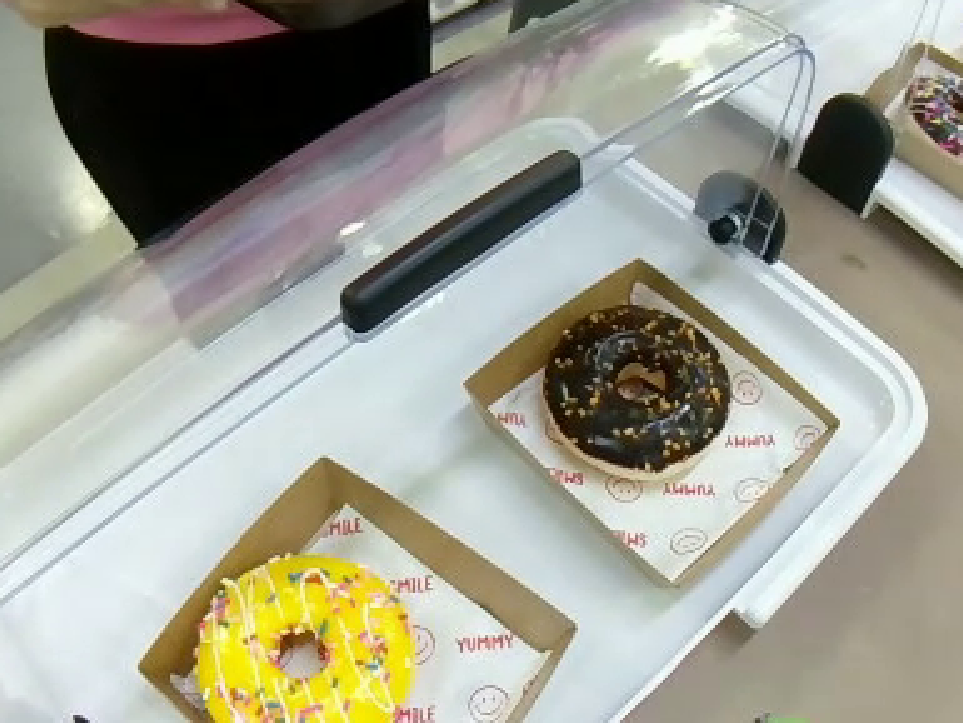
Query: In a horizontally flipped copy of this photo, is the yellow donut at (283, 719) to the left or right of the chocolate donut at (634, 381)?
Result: right
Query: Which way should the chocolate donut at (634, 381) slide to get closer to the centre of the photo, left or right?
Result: left
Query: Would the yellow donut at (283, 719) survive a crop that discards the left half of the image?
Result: no
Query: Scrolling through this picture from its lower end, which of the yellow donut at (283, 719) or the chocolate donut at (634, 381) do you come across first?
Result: the yellow donut
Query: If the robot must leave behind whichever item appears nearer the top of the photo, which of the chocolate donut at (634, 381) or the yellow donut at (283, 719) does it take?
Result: the yellow donut
